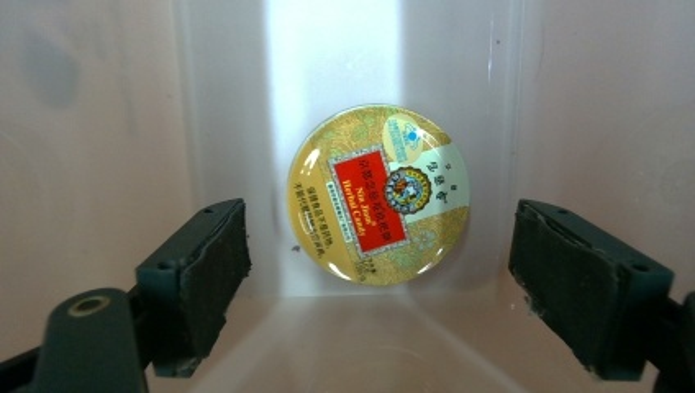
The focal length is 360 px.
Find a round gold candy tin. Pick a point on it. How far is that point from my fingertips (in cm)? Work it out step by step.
Where the fingertips would meet: pixel (375, 216), depth ≈ 11.2 cm
Round gold candy tin: pixel (377, 194), depth ≈ 13.3 cm
Ahead = object depth - fingertip depth = 13.3 - 11.2 = 2.1 cm
Right of the fingertips ≈ 0.3 cm
Down from the fingertips ≈ -0.7 cm
Distance = sqrt(ahead^2 + right^2 + down^2) = sqrt(2.1^2 + 0.3^2 + (-0.7)^2) = 2.2 cm
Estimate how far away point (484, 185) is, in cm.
15.7
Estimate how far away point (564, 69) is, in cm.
14.8
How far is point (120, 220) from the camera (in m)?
0.16
